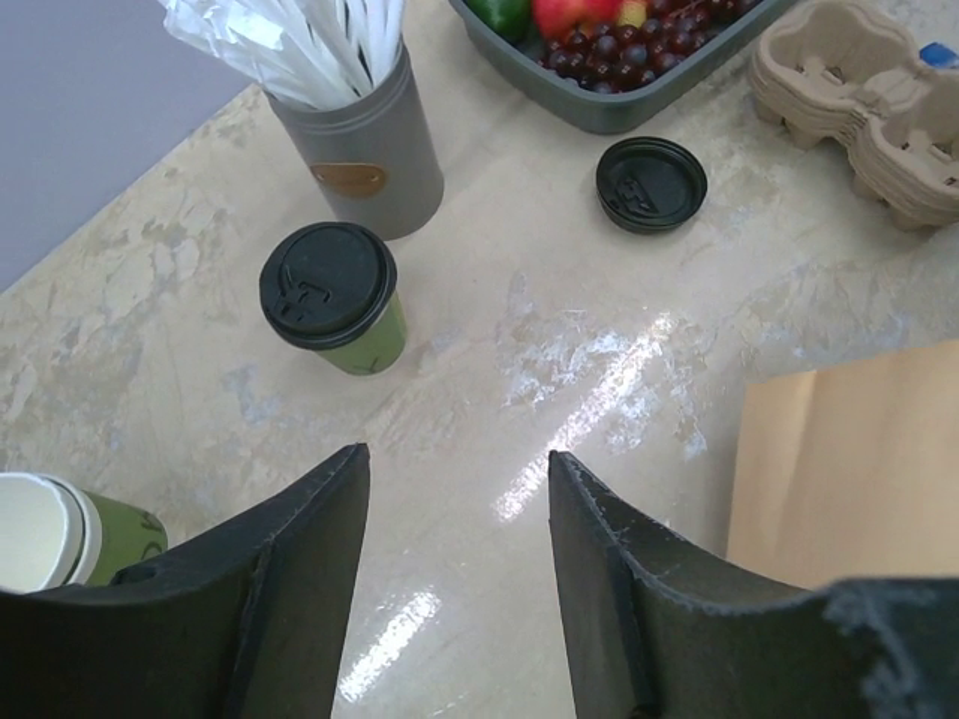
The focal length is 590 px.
Q1. If I wanted my jaws lined up with the loose black lid seen at (x=652, y=183), how far would I slide sideways? (Unit: mm)
A1. 151 to the right

Q2. Where does the unlidded green cup seen at (x=60, y=532) sit, left or right, with respect to the gripper?
A2. left

Q3. From the tips of the fingers, how far forward along the approach axis is the fruit tray seen at (x=637, y=108)? (Unit: mm) Just the number.
A3. 408

Q4. Distance from the jaw tips to the unlidded green cup seen at (x=60, y=532) along the approach axis? (Unit: mm) Just the number.
A4. 65

